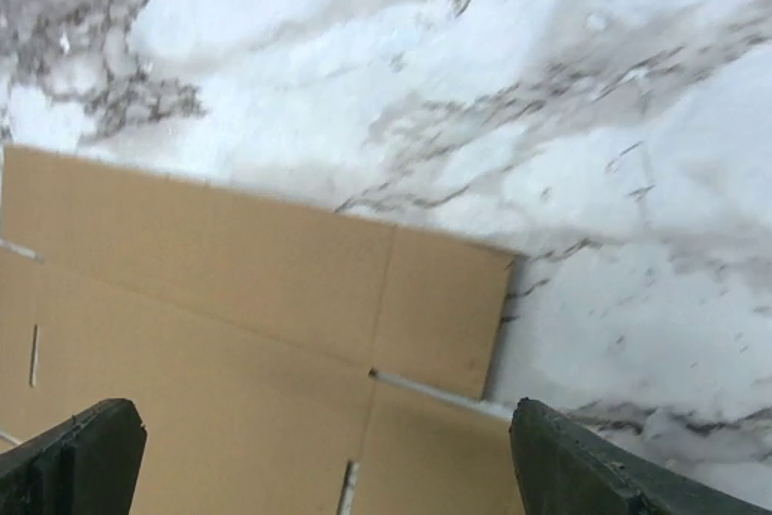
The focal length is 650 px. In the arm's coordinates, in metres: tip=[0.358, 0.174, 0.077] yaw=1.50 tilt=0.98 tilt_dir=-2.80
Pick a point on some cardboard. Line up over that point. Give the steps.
Cardboard: at (213, 303)
Spot straight below the gripper: (435, 388)
Offset right in the image ≈ -0.090 m
Offset up in the image ≈ 0.029 m
Image right, in the arm's axes = (cos(yaw), sin(yaw)) = (cos(1.50), sin(1.50)) = (0.071, 0.997)
Image up, in the arm's axes = (-sin(yaw), cos(yaw)) = (-0.997, 0.071)
Move = offset right × image right + offset up × image up = -0.090 × (0.071, 0.997) + 0.029 × (-0.997, 0.071) = (-0.035, -0.088) m
Target = tip + move = (0.358, 0.174) + (-0.035, -0.088) = (0.323, 0.086) m
Length of the move = √((-0.035)² + (-0.088)²) = 0.095 m
Lined up before moving (within 0.02 m)? 0.095 ≥ 0.02, so no
